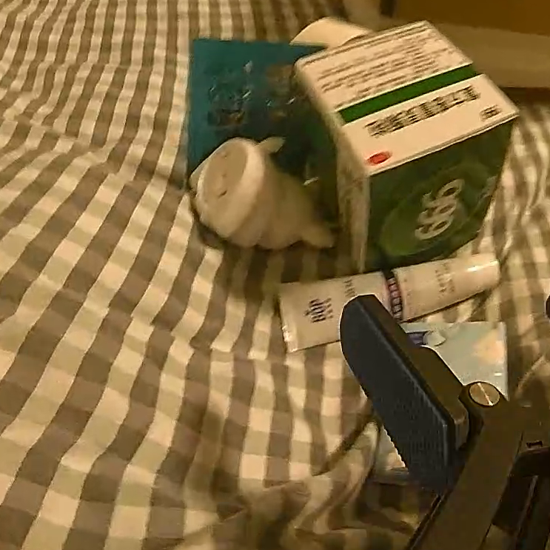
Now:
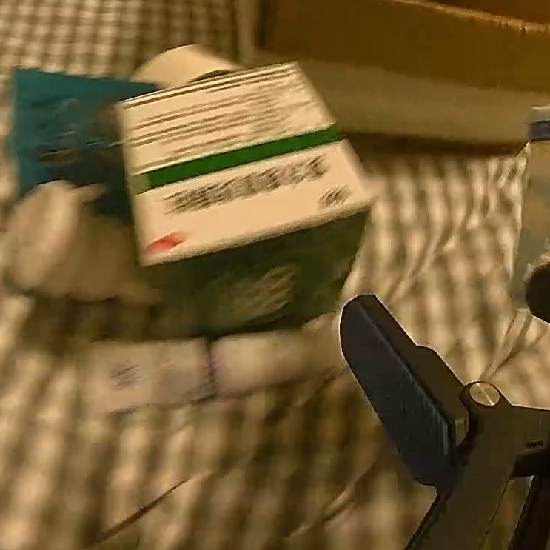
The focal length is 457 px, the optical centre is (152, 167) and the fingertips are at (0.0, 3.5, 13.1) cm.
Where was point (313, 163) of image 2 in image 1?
[467, 90]
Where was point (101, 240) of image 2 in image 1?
[284, 189]
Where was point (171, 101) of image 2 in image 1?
[340, 56]
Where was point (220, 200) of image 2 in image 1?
[409, 123]
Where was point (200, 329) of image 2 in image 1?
[375, 264]
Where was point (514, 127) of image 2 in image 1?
out of view
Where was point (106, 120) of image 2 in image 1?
[280, 80]
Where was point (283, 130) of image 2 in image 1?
[436, 69]
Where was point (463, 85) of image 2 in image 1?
[548, 36]
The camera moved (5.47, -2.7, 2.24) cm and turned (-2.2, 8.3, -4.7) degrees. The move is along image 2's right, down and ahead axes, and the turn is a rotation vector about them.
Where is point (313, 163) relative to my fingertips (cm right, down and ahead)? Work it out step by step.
Match in image 1: (467, 90)
Lens distortion: too large to triangulate
Depth ~ 14.9 cm
Right of the camera ~ 5.5 cm
Down from the camera ~ -0.1 cm
From the fingertips = (right, down, depth) - fingertips = (5.5, -0.1, 14.9) - (0.0, 3.5, 13.1) = (5.5, -3.6, 1.8) cm
Between the fingers? no
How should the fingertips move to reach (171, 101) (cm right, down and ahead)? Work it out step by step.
Match in image 1: (340, 56)
Lens distortion: too large to triangulate
Depth ~ 18.2 cm
Right of the camera = (x - centre x) * depth / focal length = (171 - 152) * 18.2 / 457 = 0.8 cm
Down from the camera = (y - centre y) * depth / focal length = (101 - 167) * 18.2 / 457 = -2.6 cm
From the fingertips = (right, down, depth) - fingertips = (0.8, -2.6, 18.2) - (0.0, 3.5, 13.1) = (0.8, -6.1, 5.1) cm
Between the fingers? no
